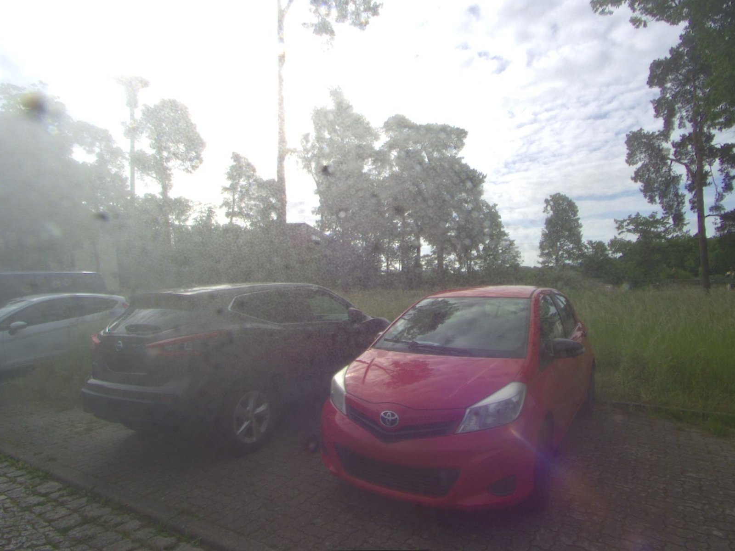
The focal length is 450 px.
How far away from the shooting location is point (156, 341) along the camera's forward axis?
155 inches

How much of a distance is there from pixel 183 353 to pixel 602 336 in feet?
20.1

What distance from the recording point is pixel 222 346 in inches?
159

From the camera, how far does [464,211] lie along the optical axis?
48.9 m

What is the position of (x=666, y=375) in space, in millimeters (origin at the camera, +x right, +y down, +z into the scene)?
(3878, 1250, 5725)

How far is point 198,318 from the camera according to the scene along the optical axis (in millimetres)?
4062

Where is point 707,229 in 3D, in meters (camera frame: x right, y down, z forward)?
(27.09, -3.50, 35.27)

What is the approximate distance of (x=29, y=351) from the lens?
835 cm

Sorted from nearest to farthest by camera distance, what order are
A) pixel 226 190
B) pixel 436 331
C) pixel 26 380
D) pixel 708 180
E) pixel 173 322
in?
pixel 173 322, pixel 436 331, pixel 26 380, pixel 708 180, pixel 226 190

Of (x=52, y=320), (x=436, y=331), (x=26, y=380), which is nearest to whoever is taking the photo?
(x=436, y=331)

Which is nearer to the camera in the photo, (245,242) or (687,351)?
(687,351)

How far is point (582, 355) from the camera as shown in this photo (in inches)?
139

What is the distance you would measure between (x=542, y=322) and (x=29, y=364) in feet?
29.4

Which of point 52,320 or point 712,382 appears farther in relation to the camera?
point 52,320

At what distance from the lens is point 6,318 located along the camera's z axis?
26.8 feet

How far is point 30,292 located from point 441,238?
4381 cm

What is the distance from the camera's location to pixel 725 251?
111 feet

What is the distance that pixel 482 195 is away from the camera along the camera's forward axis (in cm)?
4833

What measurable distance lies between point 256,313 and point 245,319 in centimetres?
18

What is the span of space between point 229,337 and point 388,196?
47188 millimetres

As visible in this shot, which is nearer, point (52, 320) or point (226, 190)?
point (52, 320)

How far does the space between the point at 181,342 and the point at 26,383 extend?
5.18m

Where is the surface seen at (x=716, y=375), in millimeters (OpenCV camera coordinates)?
(4235, 1165, 5339)
